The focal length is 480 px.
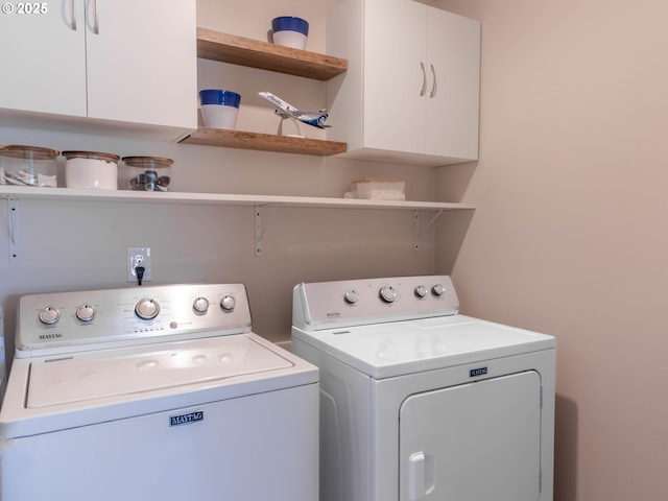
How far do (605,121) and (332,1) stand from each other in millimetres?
1268

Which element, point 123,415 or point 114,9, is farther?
point 114,9

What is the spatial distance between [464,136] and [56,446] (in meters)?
1.92

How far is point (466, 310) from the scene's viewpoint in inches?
93.4

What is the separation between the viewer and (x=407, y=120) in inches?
79.6

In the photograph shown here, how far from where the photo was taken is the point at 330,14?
6.90 feet

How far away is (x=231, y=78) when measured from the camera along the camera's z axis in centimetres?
196

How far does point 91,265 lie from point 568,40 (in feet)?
6.50

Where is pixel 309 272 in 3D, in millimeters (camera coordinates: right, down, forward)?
(-111, 102, 2180)

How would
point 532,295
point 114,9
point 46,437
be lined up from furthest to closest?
point 532,295 → point 114,9 → point 46,437

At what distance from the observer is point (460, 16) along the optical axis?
2223 millimetres

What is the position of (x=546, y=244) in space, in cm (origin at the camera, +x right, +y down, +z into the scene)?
(87, -2, 196)

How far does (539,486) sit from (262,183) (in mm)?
1566

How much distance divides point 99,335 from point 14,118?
716 mm

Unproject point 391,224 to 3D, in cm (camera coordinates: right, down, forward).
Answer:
(29, -13, 242)

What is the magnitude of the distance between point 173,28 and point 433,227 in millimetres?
1581

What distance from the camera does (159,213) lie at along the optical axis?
1.85m

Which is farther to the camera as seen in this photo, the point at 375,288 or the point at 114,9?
the point at 375,288

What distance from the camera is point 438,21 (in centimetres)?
209

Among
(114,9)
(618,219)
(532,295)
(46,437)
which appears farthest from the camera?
(532,295)

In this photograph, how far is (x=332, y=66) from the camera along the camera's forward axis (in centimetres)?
196

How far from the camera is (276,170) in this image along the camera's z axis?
2080mm
